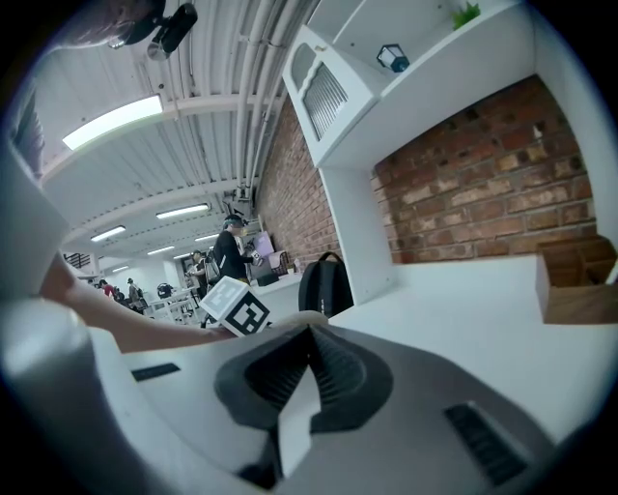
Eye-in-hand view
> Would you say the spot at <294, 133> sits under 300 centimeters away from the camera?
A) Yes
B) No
A
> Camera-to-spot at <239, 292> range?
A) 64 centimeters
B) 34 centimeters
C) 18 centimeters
C
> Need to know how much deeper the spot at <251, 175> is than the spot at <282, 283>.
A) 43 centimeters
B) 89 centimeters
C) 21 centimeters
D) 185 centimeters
B
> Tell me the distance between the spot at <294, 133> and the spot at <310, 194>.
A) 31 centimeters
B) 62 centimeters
B
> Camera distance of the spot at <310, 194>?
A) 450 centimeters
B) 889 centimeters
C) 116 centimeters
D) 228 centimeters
C
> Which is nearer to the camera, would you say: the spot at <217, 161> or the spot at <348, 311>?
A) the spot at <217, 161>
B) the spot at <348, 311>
B
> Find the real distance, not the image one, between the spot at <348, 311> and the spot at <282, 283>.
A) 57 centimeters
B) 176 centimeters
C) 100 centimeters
C
